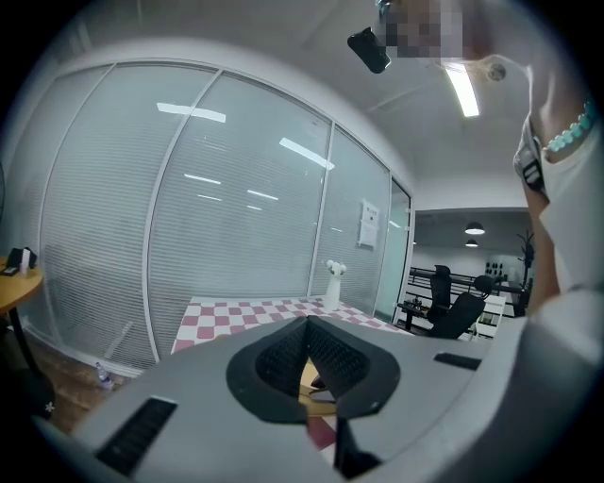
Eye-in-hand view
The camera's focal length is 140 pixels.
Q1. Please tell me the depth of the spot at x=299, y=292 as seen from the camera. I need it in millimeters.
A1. Its depth is about 1045 mm.

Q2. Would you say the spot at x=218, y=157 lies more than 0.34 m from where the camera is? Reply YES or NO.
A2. YES.

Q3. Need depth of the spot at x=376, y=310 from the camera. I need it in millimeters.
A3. 1763 mm.

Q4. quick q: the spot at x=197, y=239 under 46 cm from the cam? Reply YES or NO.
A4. NO.

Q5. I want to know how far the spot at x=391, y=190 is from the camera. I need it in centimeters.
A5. 165.5 cm, roughly.

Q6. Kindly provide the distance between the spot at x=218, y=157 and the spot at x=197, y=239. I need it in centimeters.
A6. The distance is about 50.0 cm.

